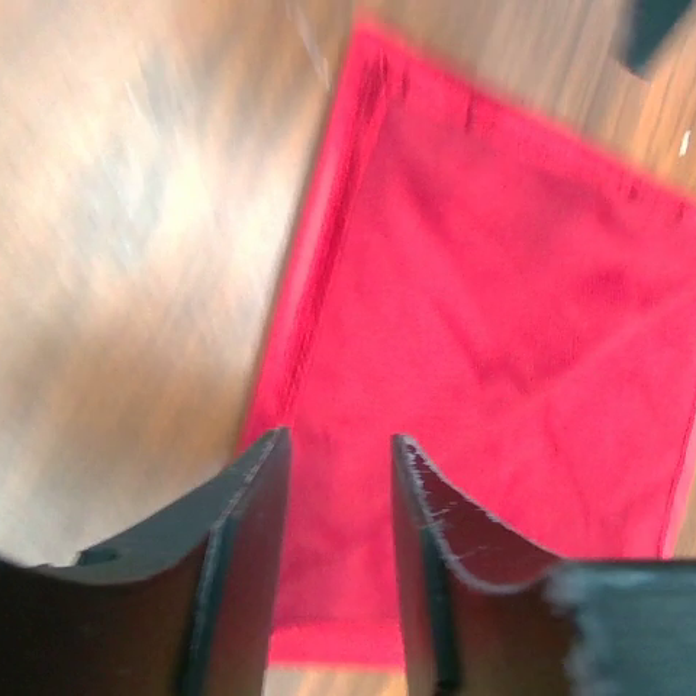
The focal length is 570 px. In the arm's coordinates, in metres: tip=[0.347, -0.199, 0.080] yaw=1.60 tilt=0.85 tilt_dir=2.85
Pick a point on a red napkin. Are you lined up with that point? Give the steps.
Red napkin: pixel (500, 297)
Spot straight below the gripper: (284, 410)
Error right in the image ≈ 0.094 m
Error up in the image ≈ 0.044 m
Image right, in the arm's axes = (cos(yaw), sin(yaw)) = (cos(1.60), sin(1.60)) = (-0.029, 1.000)
Image up, in the arm's axes = (-sin(yaw), cos(yaw)) = (-1.000, -0.029)
Move = error right × image right + error up × image up = 0.094 × (-0.029, 1.000) + 0.044 × (-1.000, -0.029) = (-0.047, 0.093) m
Target = tip + move = (0.347, -0.199) + (-0.047, 0.093) = (0.300, -0.106) m
Distance to move = √((-0.047)² + 0.093²) = 0.104 m
Lined up (within 0.02 m)? 0.104 ≥ 0.02, so no
